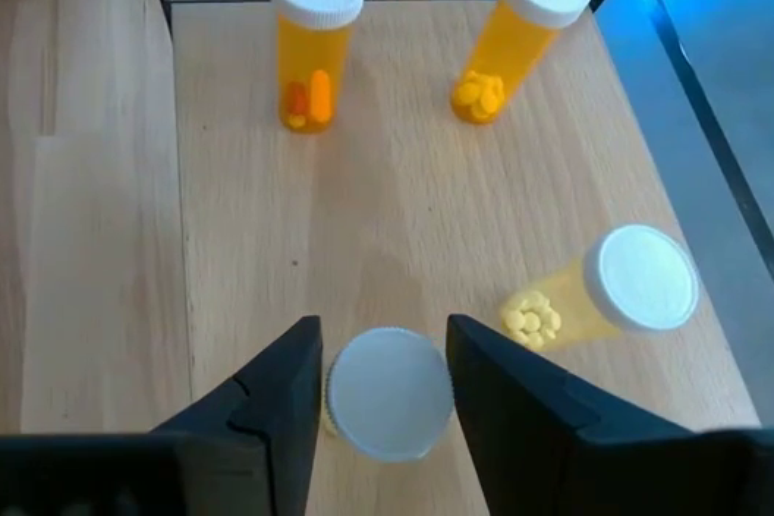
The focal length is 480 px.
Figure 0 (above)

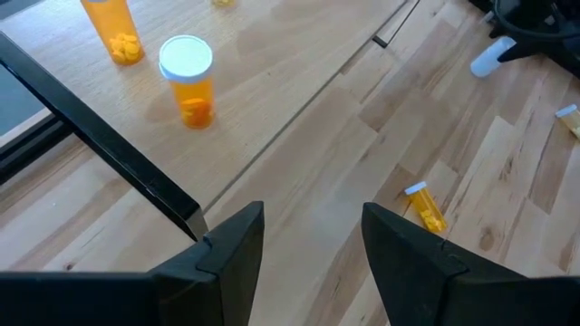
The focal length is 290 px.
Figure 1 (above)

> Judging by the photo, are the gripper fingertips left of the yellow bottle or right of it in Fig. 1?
right
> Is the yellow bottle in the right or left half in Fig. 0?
right
